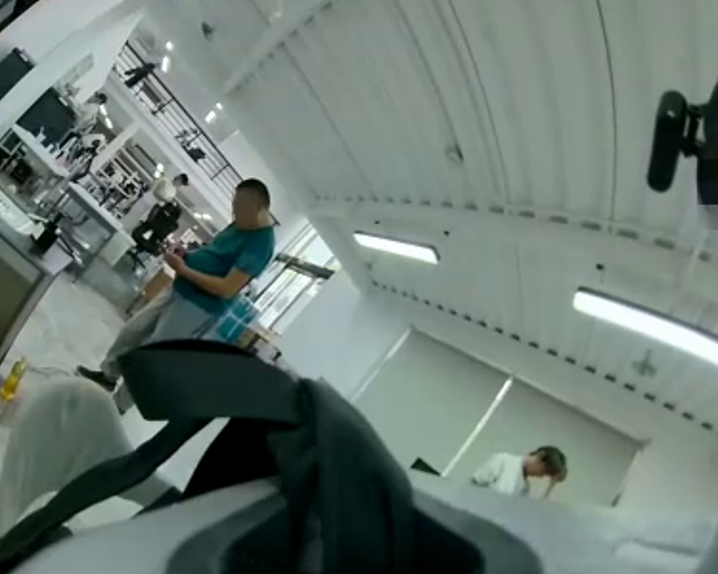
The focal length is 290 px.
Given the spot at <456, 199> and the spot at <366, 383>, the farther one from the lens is the spot at <366, 383>.
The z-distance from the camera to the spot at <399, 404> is 12.5ft.
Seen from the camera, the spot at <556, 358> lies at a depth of 10.1ft.
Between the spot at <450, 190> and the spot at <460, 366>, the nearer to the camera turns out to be the spot at <450, 190>.
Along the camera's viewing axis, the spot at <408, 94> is 6.4ft out.
